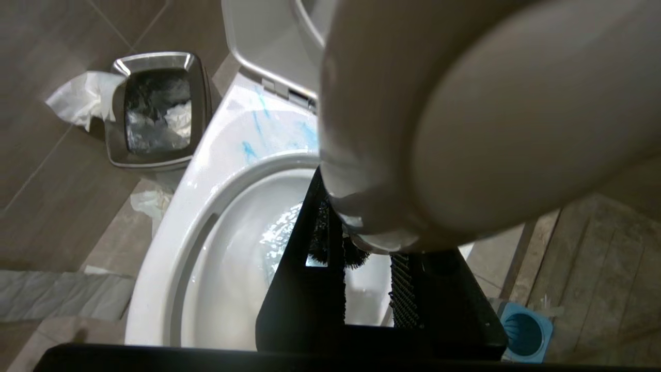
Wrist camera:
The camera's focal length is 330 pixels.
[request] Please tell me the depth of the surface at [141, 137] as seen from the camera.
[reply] 618 millimeters
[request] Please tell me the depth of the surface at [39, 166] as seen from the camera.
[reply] 596 millimeters
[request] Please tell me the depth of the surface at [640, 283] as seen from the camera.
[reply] 812 millimeters
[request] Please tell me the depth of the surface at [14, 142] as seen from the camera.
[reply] 536 millimeters
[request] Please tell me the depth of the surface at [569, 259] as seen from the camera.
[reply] 821 millimeters
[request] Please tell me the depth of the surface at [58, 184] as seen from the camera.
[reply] 651 millimeters
